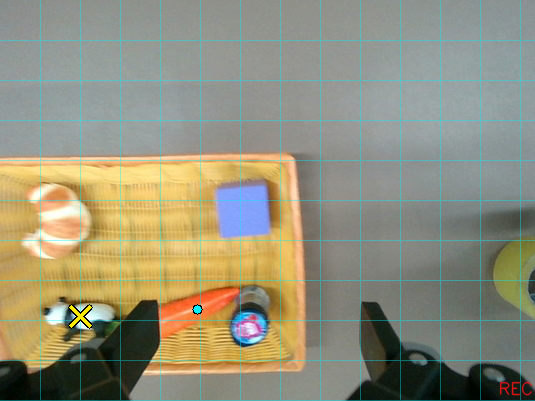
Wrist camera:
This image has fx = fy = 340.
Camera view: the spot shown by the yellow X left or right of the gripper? left
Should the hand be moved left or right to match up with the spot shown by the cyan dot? left
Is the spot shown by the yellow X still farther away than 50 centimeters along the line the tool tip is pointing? no
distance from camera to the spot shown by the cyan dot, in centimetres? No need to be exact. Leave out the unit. 47
